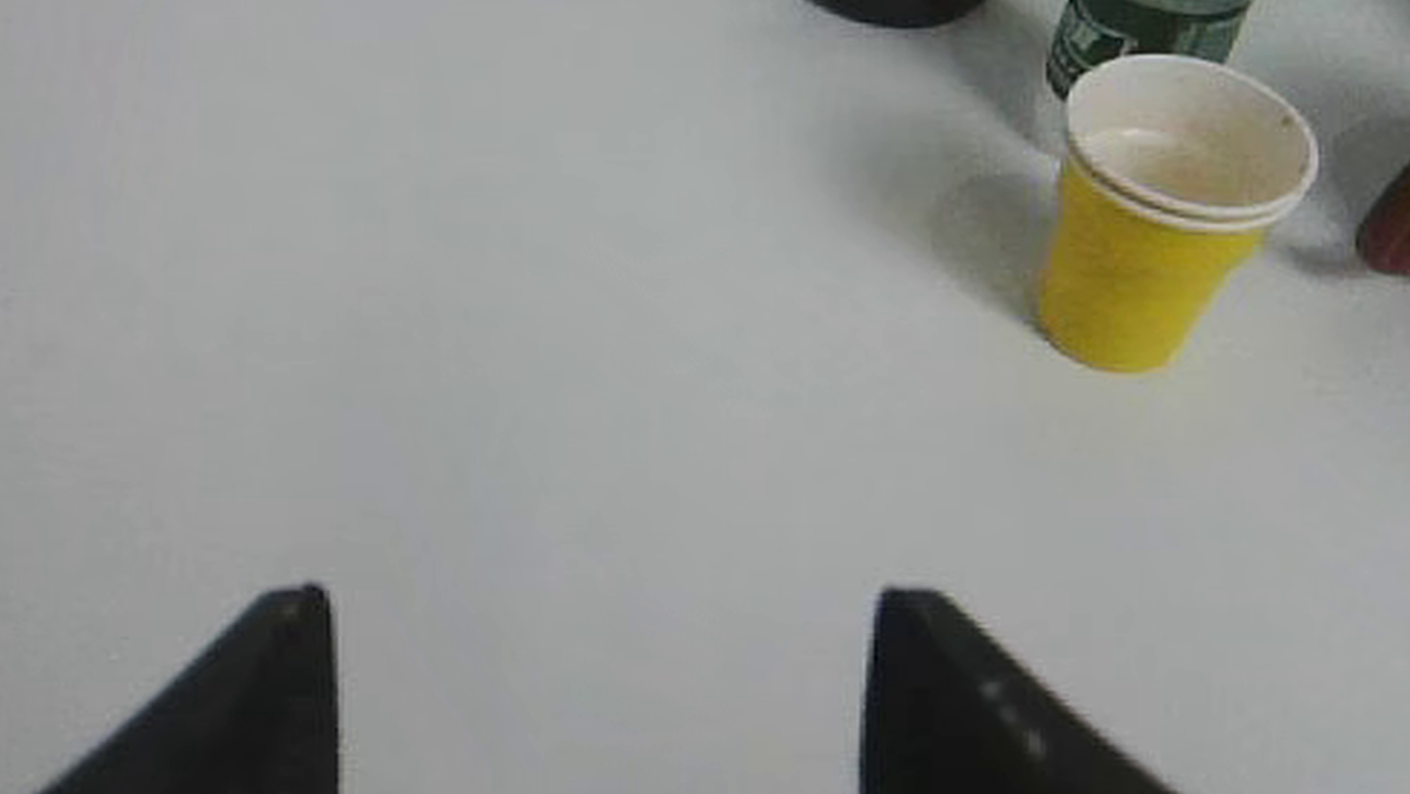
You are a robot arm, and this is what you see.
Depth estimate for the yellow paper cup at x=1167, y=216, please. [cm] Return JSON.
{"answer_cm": 40.8}
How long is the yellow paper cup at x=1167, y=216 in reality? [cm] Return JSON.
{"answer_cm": 9.8}
